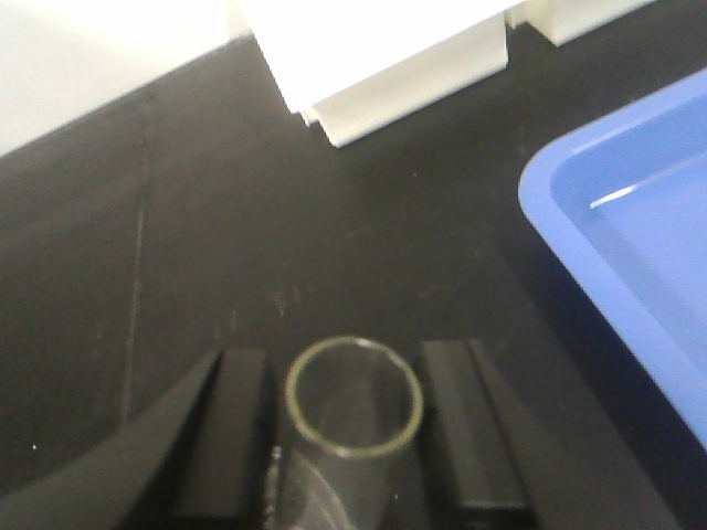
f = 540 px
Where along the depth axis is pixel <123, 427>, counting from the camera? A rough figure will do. 293 millimetres
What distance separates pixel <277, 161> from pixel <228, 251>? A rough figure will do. 84 millimetres
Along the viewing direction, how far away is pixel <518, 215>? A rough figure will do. 279 millimetres
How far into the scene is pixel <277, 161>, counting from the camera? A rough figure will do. 397 millimetres
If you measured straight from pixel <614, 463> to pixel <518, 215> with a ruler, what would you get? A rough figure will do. 126 millimetres
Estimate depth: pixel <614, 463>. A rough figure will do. 192 millimetres
